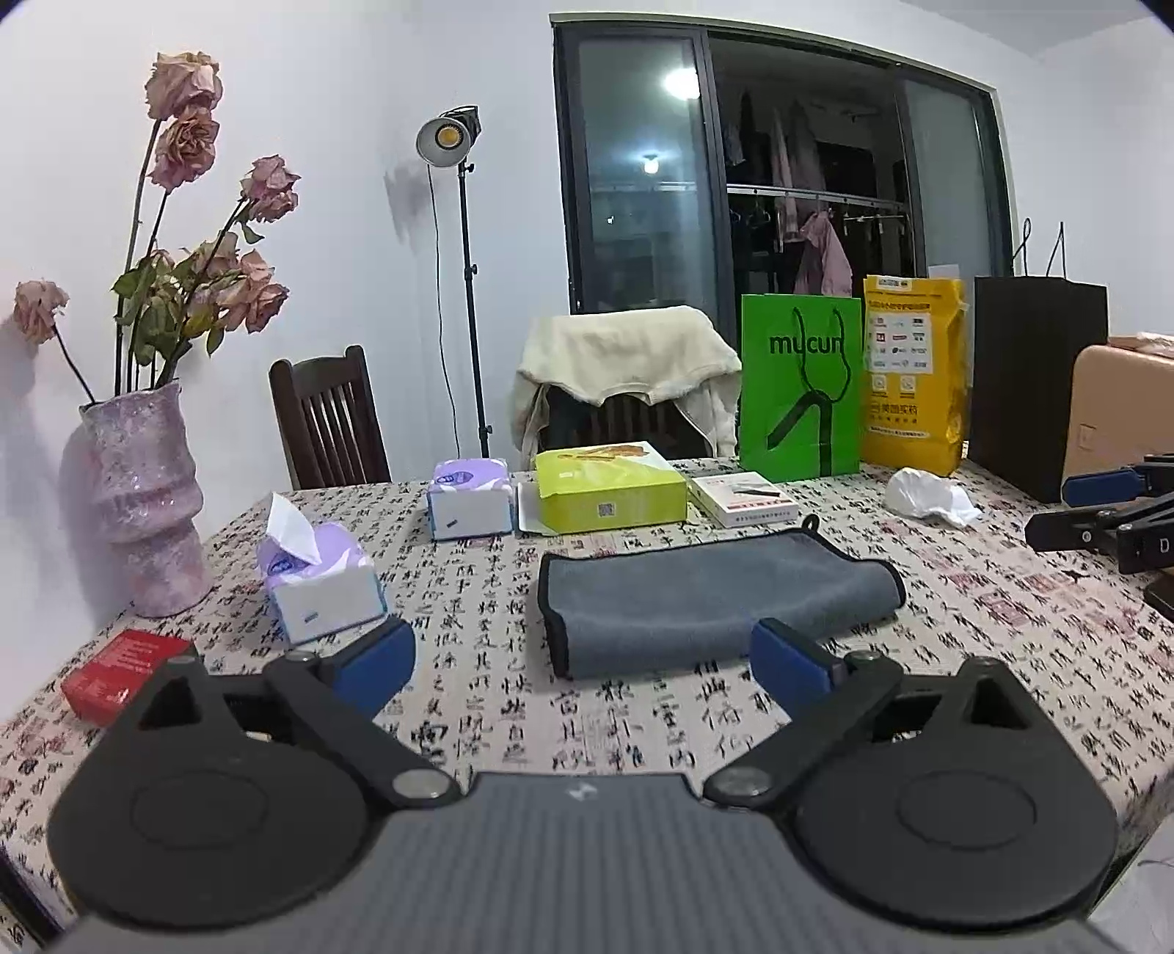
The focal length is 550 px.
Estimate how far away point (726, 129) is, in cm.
283.4
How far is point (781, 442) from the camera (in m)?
0.744
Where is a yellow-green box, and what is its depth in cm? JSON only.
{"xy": [609, 485], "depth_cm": 62.4}
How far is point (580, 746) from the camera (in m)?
0.307
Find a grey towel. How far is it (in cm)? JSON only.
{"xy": [687, 604], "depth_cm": 42.9}
